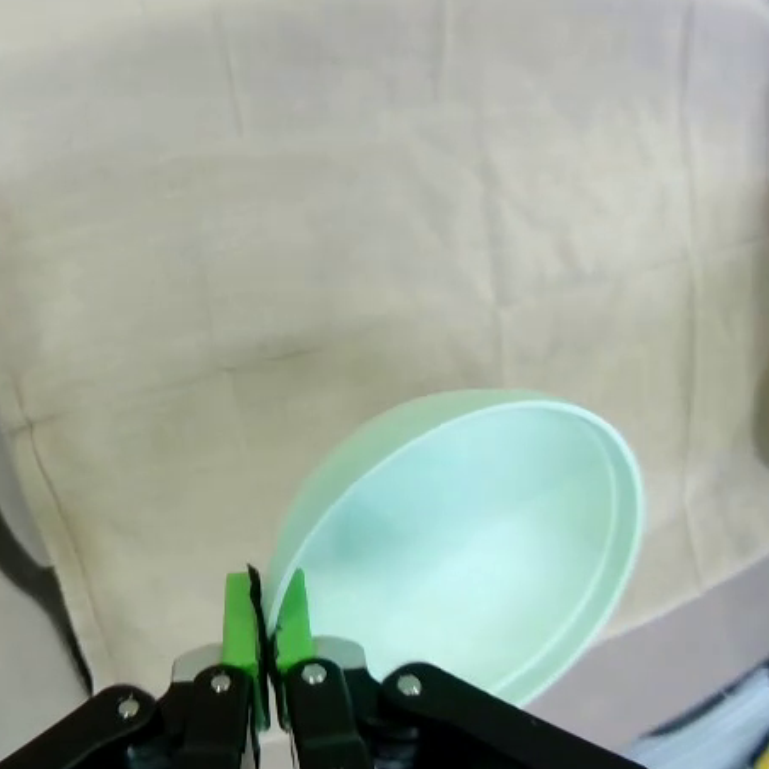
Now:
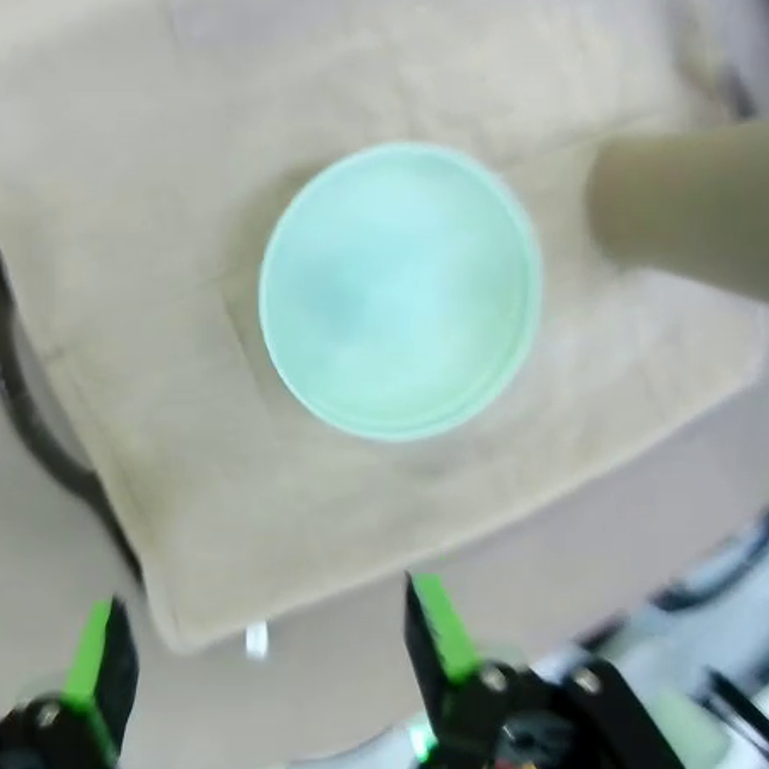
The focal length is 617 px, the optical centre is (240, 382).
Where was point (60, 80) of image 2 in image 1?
[77, 97]
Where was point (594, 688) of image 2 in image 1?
on the gripper
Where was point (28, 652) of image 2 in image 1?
out of view
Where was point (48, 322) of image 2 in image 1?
[19, 389]
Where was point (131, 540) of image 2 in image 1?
[84, 651]
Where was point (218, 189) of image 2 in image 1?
[249, 263]
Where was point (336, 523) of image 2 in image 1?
hidden
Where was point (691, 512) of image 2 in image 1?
[694, 667]
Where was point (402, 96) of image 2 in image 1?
[486, 183]
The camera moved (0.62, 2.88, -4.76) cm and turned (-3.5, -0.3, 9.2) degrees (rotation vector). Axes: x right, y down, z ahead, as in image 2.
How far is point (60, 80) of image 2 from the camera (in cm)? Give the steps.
Same point in image 1: (77, 97)
Lens distortion: too large to triangulate
Depth ≈ 23.1 cm
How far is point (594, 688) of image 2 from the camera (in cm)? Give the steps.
Same point in image 1: it moves with the camera, so can't triangulate
Depth ≈ 8.5 cm
